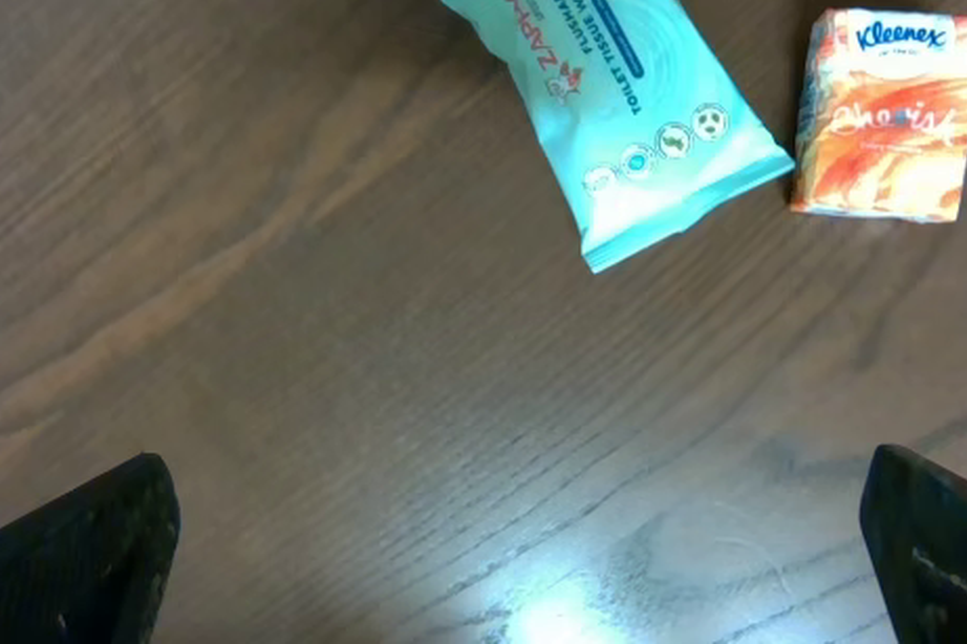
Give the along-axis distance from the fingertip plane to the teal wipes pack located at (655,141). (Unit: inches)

Close to 6.9 in.

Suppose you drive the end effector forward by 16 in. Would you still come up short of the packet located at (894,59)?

no

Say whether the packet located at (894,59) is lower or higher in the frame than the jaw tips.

The packet located at (894,59) is higher in the frame.

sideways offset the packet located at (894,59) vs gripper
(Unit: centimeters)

It's 13.6 cm right.

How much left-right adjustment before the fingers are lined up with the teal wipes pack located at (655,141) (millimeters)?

Looks like 53 mm right.

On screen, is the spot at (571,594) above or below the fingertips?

The spot at (571,594) appears below the fingertips in the picture.

